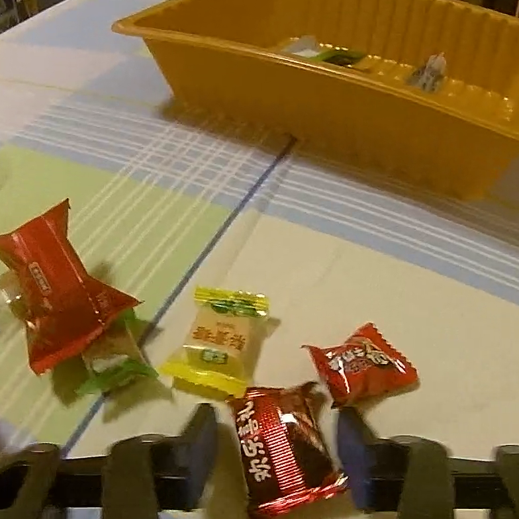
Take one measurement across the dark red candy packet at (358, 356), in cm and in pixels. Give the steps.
Real span ≈ 2.4 cm
Edge pixels: (351, 335), (373, 396)
Span in pixels = sqrt((373 - 351)^2 + (396 - 335)^2) = 65 px
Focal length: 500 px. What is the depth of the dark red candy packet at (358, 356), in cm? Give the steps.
Distance from the camera = focal length * real span / span in pixels = 500 * 2.4 / 65 = 18.5 cm
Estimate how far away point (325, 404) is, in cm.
17.9
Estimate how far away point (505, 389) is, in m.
0.186
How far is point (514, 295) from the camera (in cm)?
21.8
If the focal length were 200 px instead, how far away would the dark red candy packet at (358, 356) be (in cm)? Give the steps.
Distance from the camera = focal length * real span / span in pixels = 200 * 2.4 / 65 = 7.4 cm
